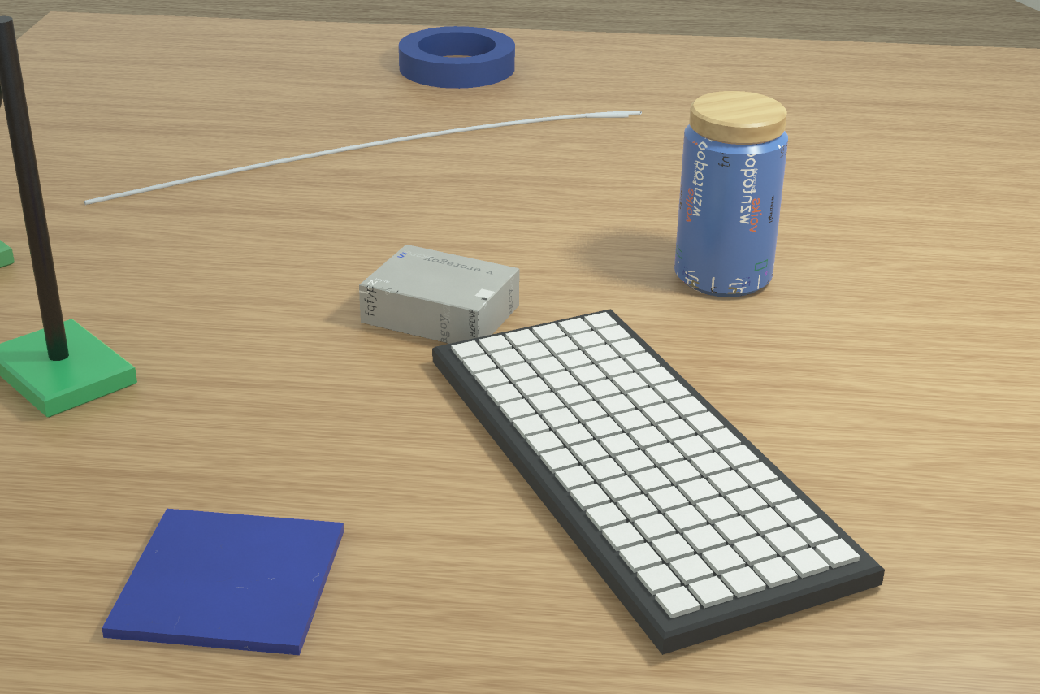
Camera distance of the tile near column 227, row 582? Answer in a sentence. The depth is 73.9 cm.
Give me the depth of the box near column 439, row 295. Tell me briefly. Around 95.6 cm.
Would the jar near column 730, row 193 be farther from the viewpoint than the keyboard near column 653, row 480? yes
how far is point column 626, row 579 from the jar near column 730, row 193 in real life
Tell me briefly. Estimated: 34.0 cm.
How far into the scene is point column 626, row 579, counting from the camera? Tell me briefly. 73.2 cm from the camera.
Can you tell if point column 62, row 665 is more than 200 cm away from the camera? no
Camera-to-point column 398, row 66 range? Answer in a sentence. Its depth is about 142.9 cm.
